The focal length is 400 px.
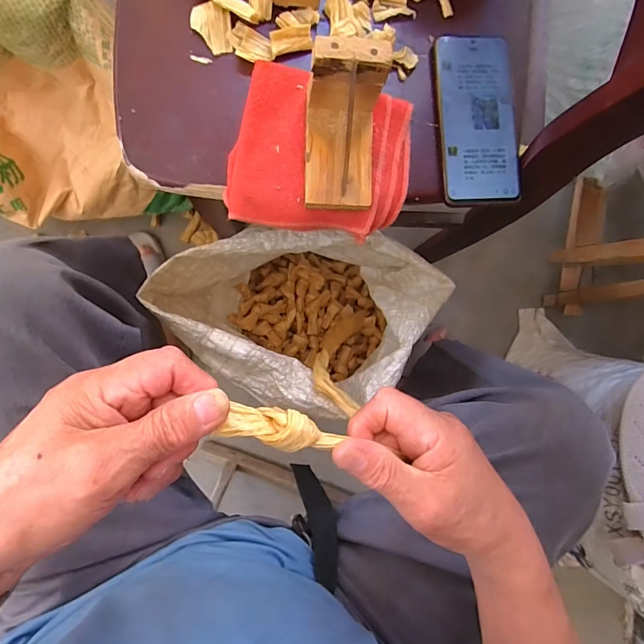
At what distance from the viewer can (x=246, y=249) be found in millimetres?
494

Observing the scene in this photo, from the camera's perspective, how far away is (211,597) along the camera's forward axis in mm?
286

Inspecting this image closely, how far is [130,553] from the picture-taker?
0.367 metres

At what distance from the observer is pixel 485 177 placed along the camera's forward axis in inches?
15.20

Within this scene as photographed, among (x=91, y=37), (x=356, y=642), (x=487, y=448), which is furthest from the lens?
(x=91, y=37)

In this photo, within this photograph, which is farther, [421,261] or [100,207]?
[100,207]

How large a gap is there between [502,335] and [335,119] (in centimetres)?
64.4

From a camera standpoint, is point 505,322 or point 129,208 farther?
point 505,322

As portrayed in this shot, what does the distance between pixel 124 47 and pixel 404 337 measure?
410mm

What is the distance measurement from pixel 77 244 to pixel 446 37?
1.445ft

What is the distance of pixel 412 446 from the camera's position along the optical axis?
0.240 metres

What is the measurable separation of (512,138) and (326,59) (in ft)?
0.672

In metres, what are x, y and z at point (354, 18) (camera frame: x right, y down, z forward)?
(0.031, -0.290, 0.381)

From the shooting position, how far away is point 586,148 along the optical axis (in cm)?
32.9

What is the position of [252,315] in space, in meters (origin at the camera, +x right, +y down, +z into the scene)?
(-0.111, -0.010, 0.638)

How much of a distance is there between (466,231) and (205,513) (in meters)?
0.516

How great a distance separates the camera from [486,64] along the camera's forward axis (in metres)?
0.391

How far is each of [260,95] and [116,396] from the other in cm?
30.0

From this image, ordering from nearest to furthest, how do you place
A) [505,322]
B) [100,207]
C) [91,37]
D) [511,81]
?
[511,81] < [91,37] < [100,207] < [505,322]

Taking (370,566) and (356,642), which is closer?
(356,642)

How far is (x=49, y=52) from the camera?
50.5cm

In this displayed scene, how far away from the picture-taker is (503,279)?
0.824 metres

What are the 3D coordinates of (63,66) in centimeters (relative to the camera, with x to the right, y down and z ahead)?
(-34.1, -33.7, 52.8)
